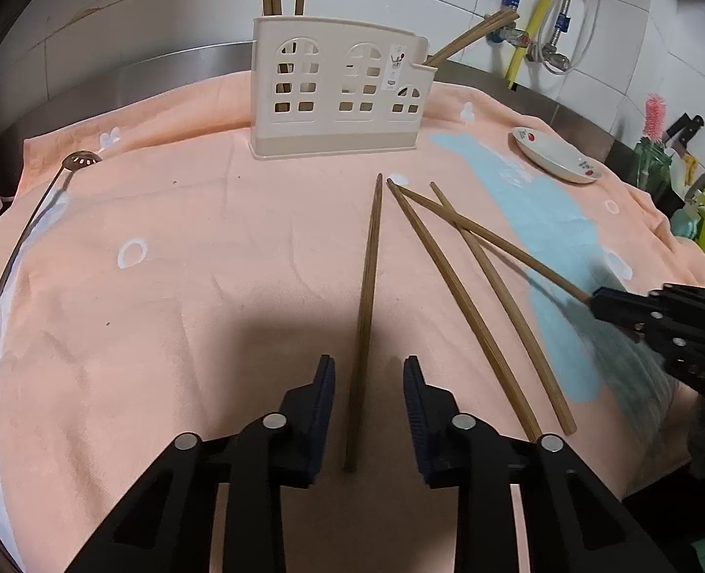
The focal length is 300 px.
Q: Which is further off, the surface at <528, 367> or the surface at <453, 290>?
[A] the surface at <453, 290>
[B] the surface at <528, 367>
A: A
Q: closest to cam between the surface at <257, 158> and the towel seen at <172, 277>?
[A] the surface at <257, 158>
[B] the towel seen at <172, 277>
A: B
Q: Now find how far the towel seen at <172, 277> is from the surface at <503, 345>.
[A] 198 mm
[B] 392 mm
A: A
Q: does the surface at <316, 105> sit closer to the lens than the surface at <503, 345> does
[A] No
[B] Yes
A: A
Q: Could you estimate how far the surface at <393, 254> is from the camera?
[A] 134 mm
[B] 191 mm
A: B
Q: What's the distance from my viewpoint to the surface at <174, 381>?
[A] 115 mm
[B] 187 mm
A: A
Q: I need the actual distance from the surface at <393, 254> to the surface at <174, 381>, not the on-screen one.
[A] 1424 mm
[B] 669 mm
[C] 148 mm
[D] 314 mm
A: C
